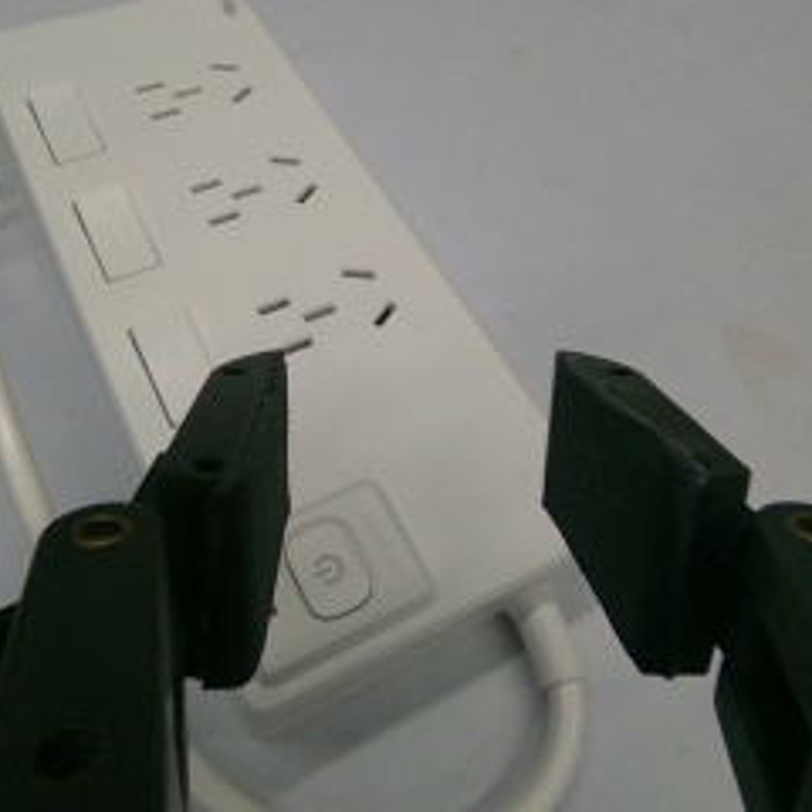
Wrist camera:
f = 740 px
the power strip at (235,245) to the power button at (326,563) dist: 86 millimetres.
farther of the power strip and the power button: The power strip.
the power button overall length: 18 millimetres.
